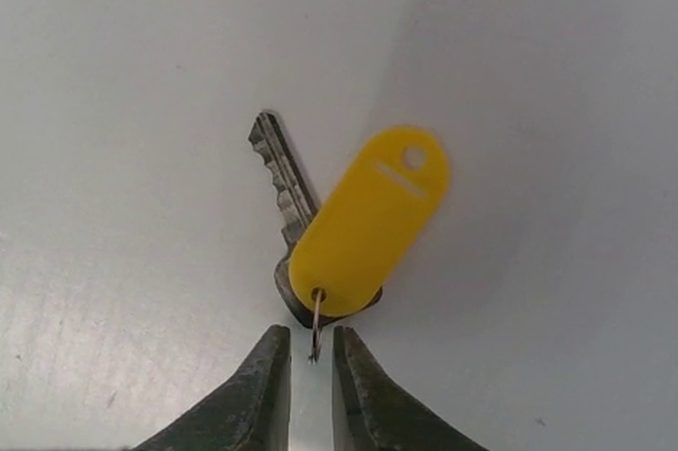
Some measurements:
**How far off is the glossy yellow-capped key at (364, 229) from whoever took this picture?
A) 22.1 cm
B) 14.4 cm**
B

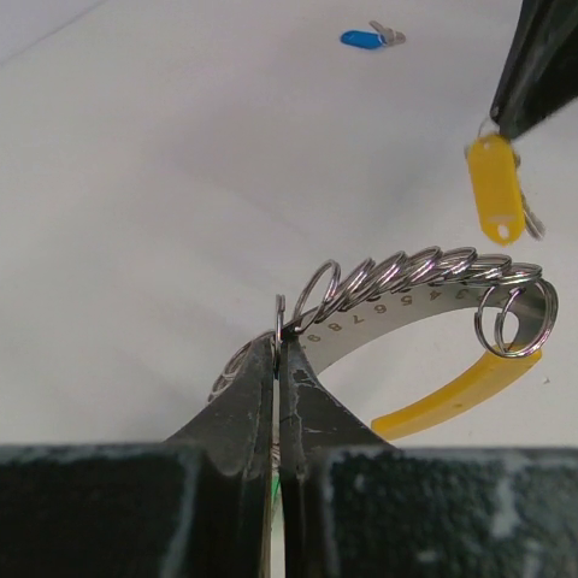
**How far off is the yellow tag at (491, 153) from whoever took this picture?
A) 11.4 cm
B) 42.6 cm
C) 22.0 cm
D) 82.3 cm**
C

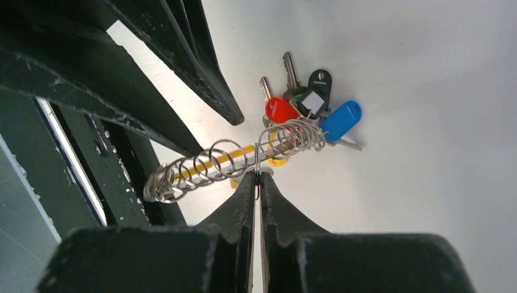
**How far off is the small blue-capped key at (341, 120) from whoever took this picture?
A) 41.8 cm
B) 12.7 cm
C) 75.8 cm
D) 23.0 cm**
D

